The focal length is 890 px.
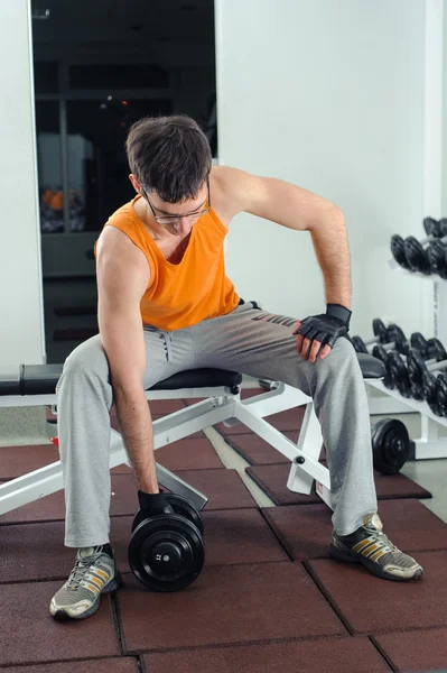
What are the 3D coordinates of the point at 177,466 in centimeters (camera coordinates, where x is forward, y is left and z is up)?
(281, 15, -41)

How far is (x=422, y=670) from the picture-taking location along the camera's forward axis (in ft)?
4.96

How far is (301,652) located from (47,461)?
148cm

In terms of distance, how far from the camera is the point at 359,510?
6.29ft

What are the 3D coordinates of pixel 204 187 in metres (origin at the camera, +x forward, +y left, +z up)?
(1.75, 0.04, 0.29)

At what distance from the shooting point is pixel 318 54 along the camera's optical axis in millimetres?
3812

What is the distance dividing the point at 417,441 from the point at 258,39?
6.28 ft

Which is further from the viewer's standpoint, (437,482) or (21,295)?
(21,295)

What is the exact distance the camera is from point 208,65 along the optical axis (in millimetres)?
3805

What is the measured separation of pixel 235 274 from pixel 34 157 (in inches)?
39.0

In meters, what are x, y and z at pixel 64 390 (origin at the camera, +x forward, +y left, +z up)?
(1.82, 0.33, -0.11)

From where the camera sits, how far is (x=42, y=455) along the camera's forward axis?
9.68 ft

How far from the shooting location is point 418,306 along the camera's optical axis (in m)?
4.06

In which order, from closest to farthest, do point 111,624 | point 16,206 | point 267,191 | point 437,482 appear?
point 111,624, point 267,191, point 437,482, point 16,206

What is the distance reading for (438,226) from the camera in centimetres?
324

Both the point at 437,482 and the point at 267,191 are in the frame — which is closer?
the point at 267,191

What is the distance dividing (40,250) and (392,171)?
159 centimetres

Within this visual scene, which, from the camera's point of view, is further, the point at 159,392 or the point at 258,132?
the point at 258,132

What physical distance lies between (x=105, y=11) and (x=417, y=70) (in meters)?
1.37

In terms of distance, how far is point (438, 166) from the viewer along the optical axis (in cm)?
349

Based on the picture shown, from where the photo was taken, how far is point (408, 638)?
5.32 ft

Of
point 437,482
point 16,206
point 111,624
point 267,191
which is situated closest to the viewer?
point 111,624

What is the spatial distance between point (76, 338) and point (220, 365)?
1.85 meters
